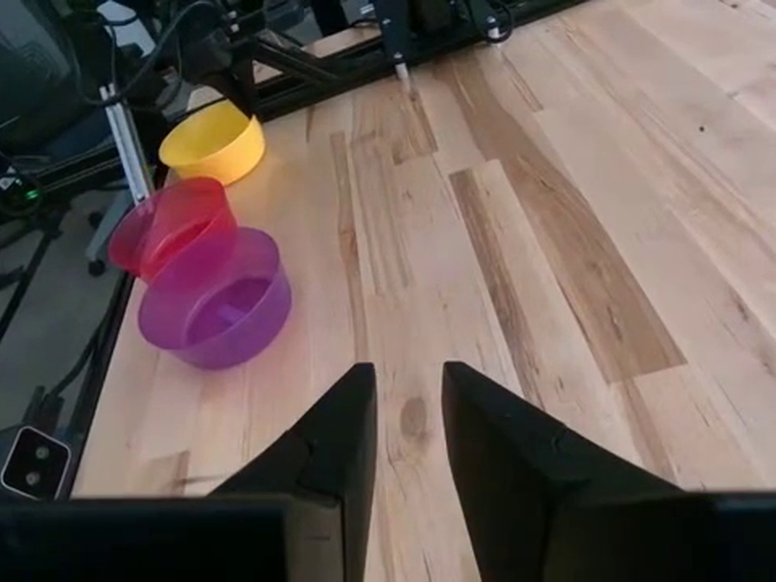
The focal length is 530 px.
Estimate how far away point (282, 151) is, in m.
0.596
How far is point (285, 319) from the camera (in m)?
0.407
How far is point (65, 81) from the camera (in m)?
2.207
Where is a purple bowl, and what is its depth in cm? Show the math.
Pixel: (217, 298)
Endpoints: (139, 326), (286, 281)
Apparent size = √((286 − 139)² + (326 − 281)²) = 154 px
Real size ≈ 12.0 cm
Depth = focal length × real size ÷ apparent size = 530 × 12.0 ÷ 154 = 41.3 cm
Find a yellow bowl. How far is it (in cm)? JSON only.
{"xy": [214, 146], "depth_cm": 59.3}
